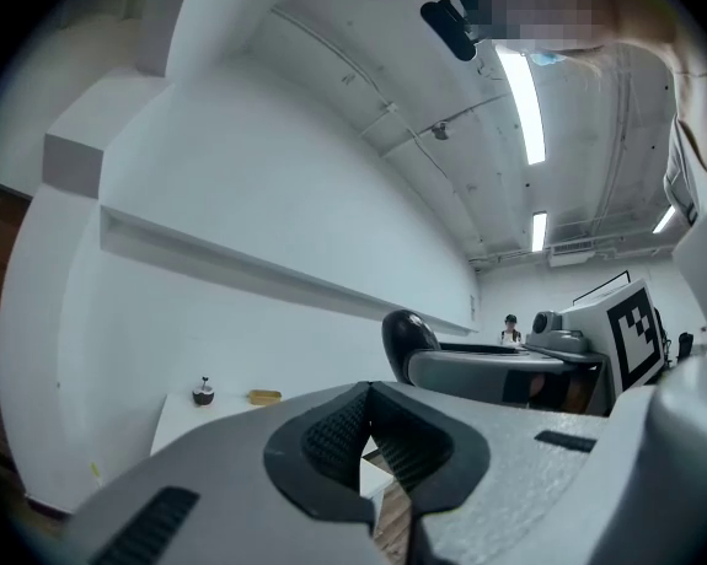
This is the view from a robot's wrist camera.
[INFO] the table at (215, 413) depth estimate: 595mm
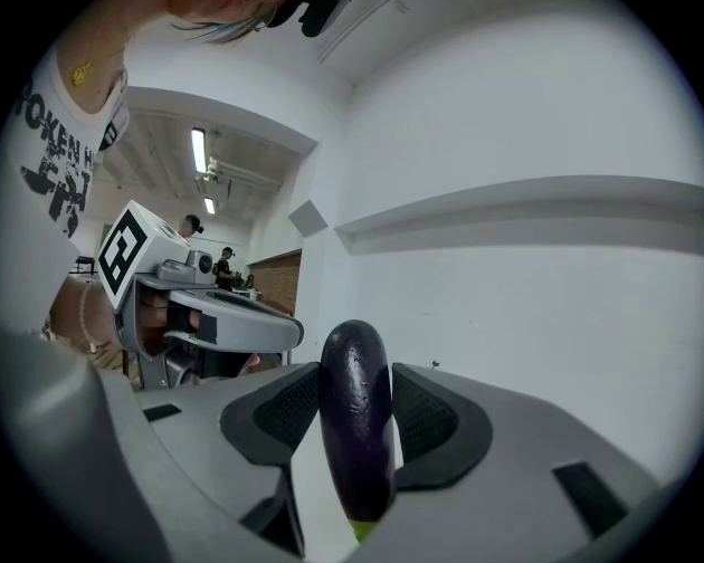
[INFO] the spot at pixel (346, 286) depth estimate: 1163mm
